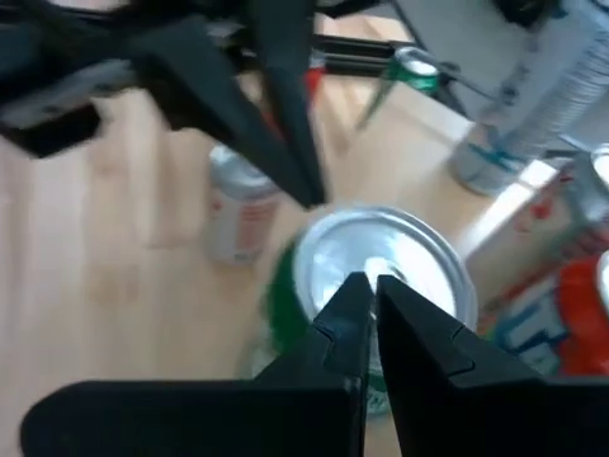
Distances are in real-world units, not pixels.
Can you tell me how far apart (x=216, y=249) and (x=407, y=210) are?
18.1 centimetres

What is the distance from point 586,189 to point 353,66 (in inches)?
20.33

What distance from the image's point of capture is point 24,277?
0.361 metres

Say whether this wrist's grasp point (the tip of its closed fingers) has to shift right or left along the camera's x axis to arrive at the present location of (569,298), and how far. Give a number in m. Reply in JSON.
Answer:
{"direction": "right", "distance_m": 0.079}

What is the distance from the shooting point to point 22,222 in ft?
1.268

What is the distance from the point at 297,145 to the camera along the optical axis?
15.3 centimetres

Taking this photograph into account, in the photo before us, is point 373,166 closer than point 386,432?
No

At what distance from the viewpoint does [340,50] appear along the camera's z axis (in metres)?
0.651

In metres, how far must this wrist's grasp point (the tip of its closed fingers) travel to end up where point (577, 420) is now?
0.074

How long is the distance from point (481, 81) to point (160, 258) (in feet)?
8.242

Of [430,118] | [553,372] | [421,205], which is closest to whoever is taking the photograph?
[553,372]

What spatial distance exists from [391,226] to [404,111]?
0.276 m

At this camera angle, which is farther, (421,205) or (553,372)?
(421,205)

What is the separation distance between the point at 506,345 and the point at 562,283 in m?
0.036

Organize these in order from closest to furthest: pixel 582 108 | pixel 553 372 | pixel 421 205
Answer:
pixel 553 372 < pixel 582 108 < pixel 421 205

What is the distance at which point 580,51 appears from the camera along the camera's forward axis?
22.8 centimetres

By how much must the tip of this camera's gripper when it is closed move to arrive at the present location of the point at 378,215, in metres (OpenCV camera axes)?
(0.003, -0.022, 0.021)

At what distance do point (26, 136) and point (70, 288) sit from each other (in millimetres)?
234

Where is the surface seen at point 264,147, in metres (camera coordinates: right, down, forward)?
(-0.014, -0.029, 0.152)

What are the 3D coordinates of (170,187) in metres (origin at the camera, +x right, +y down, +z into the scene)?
(-0.139, -0.043, 0.445)

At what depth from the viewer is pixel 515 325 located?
0.168m

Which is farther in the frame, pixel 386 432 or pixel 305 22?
pixel 386 432

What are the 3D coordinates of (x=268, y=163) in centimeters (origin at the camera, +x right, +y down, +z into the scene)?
(-1.3, -2.4, 15.2)

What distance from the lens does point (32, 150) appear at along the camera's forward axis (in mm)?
174

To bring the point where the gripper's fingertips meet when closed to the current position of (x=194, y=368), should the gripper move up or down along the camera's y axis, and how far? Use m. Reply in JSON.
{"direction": "down", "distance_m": 0.098}

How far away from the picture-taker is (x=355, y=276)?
0.102 meters

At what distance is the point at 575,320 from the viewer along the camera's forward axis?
141 mm
